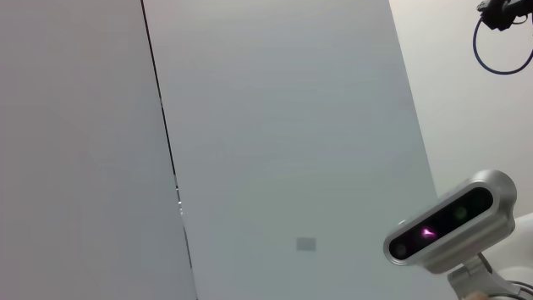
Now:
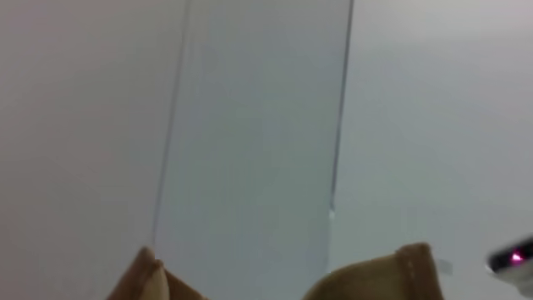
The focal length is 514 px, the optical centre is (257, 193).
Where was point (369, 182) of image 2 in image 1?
[216, 176]
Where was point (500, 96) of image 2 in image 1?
[317, 59]
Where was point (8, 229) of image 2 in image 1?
out of view
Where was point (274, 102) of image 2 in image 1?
[85, 117]
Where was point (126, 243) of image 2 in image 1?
out of view
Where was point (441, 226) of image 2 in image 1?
[297, 203]
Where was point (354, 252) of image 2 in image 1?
[220, 253]
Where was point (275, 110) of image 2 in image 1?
[89, 126]
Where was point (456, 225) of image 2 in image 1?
[311, 198]
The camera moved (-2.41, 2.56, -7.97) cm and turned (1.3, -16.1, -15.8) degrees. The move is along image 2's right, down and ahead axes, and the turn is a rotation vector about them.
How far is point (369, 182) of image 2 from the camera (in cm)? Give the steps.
In image 1: (216, 176)
Lens distortion: small
With the camera's turn undone = (216, 176) rotated by (-1.3, 16.1, 15.8) degrees = (365, 197)
Parallax in y = 197 - 182 = 15 px
Pixels from centre = 197 - 193 = 4 px
Depth = (focal length * move down - pixels from centre * move ahead) / parallax = (514 * 2.56 - 4 * (-7.97)) / 15 = (1315.84 - (-31.88)) / 15 = 1347.72 / 15 = 89.8 cm
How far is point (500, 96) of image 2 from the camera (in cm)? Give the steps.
In image 1: (317, 59)
Lens distortion: small
With the camera's turn undone = (317, 59) rotated by (-1.3, 16.1, 15.8) degrees = (507, 104)
Parallax in y = 104 - 96 = 8 px, too small to triangulate
Depth by eye: about 82.7 cm
